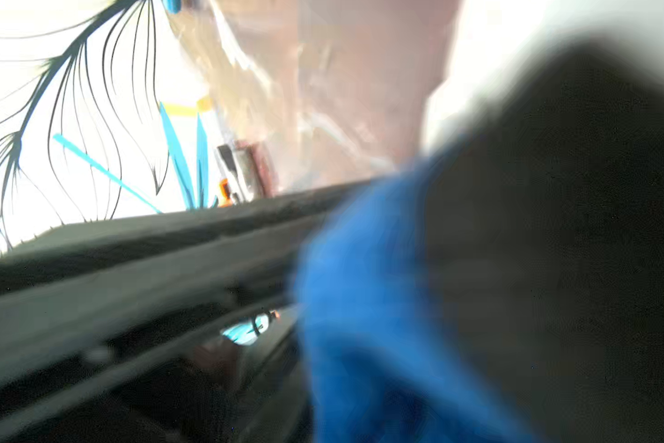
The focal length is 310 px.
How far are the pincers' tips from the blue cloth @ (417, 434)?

0.042 m

